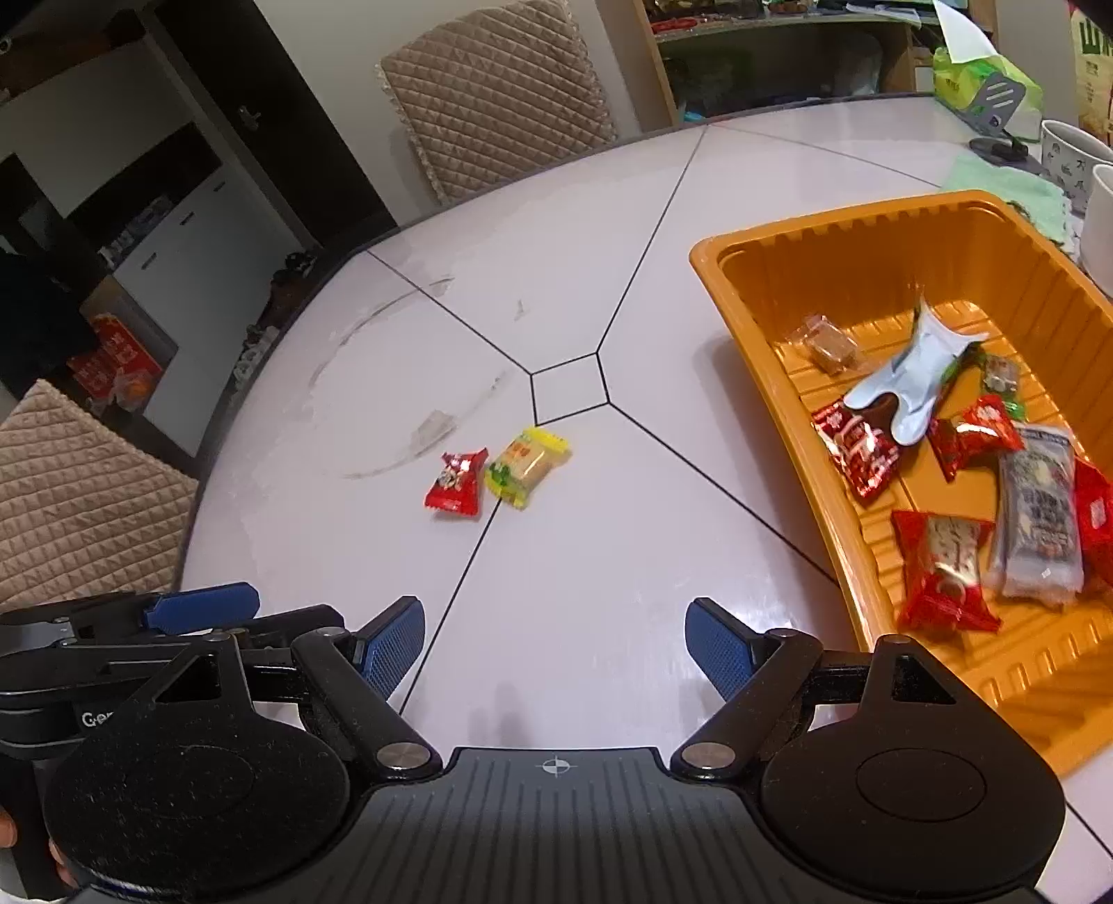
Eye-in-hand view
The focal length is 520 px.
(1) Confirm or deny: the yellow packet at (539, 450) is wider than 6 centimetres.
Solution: no
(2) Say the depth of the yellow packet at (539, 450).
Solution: 27.8 centimetres
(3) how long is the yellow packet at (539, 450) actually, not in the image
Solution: 4.5 centimetres
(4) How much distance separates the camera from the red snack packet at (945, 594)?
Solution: 14.8 centimetres
